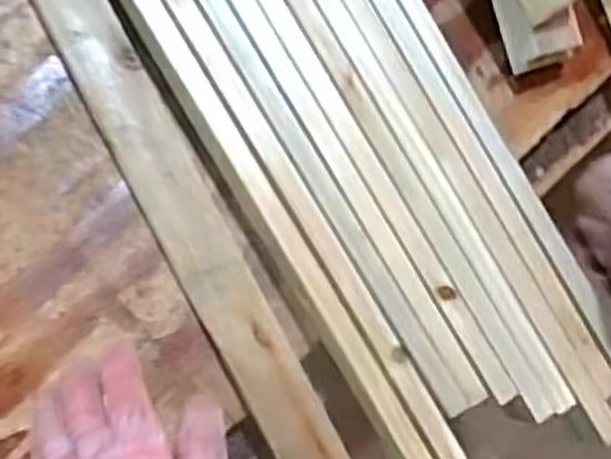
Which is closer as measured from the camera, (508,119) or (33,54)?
(33,54)

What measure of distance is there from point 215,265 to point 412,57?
0.176 metres

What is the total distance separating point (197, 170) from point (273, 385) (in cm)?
14.0

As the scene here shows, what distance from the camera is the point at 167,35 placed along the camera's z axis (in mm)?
482

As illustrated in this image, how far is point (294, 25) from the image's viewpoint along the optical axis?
50.3cm

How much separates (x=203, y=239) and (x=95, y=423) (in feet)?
0.443

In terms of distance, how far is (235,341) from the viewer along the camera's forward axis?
489 mm

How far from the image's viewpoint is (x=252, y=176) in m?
0.483

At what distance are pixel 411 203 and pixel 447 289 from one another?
0.056 meters

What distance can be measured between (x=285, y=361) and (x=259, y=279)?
54 mm

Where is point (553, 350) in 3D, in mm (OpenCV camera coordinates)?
(150, 74, 516)

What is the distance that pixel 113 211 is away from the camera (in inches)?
19.45

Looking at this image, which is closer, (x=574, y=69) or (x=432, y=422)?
(x=432, y=422)

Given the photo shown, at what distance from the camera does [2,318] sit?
46.9 cm

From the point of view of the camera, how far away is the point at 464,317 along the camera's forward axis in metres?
0.504

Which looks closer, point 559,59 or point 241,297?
point 241,297

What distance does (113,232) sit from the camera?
49.2cm

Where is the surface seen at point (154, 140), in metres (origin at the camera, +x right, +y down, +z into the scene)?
(-0.092, -0.054, 0.495)

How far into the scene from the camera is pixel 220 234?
49.6cm

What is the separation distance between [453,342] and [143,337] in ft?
0.612

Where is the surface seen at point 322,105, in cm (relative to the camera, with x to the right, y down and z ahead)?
(0.9, -7.4, 50.1)
